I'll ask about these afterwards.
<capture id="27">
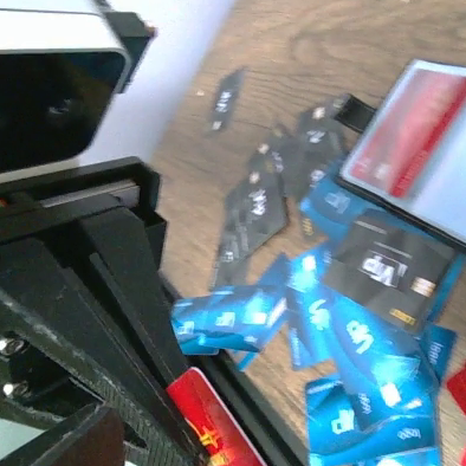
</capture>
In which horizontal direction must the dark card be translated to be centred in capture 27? Left.
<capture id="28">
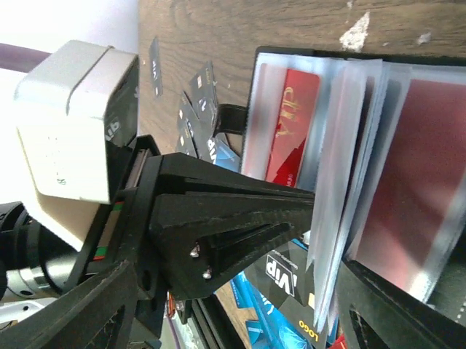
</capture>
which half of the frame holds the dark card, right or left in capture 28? Left.
